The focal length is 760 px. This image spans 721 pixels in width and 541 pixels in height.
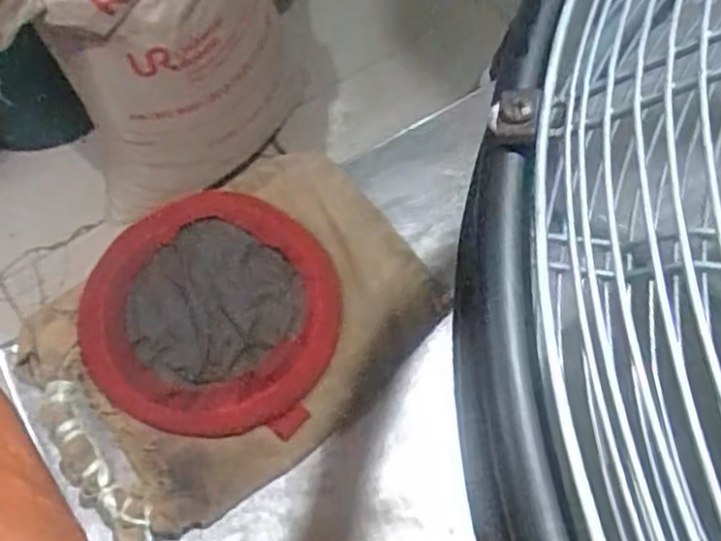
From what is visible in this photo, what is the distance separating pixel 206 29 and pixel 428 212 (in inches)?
30.20

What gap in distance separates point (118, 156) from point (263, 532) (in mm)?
1014

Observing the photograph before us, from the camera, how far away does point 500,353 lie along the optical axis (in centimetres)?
19.1

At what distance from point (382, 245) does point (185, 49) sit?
774 mm

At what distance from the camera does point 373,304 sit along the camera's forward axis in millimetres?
528

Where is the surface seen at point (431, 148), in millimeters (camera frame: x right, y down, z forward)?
(53, -91, 574)

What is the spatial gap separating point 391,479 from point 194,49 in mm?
902

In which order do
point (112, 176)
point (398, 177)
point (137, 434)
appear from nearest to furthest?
1. point (137, 434)
2. point (398, 177)
3. point (112, 176)

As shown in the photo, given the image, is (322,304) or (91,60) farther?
(91,60)

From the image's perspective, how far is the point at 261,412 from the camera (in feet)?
1.629

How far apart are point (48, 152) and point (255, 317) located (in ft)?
3.834

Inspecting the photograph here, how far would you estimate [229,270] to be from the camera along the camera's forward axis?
1.729 ft

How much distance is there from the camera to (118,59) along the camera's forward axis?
110.3cm

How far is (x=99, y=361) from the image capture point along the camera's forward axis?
506 mm

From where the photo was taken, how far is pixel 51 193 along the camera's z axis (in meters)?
1.544

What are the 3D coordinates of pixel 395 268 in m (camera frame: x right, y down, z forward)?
(0.025, -0.002, 0.537)

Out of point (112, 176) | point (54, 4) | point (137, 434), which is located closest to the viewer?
point (137, 434)

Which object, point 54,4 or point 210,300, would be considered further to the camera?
point 54,4

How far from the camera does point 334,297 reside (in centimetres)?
53.6

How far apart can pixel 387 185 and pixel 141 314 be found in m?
0.208

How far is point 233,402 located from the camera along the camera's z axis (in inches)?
19.65

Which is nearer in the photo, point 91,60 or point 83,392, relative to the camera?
point 83,392

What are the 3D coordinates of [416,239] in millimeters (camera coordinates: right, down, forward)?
(41, -22, 559)
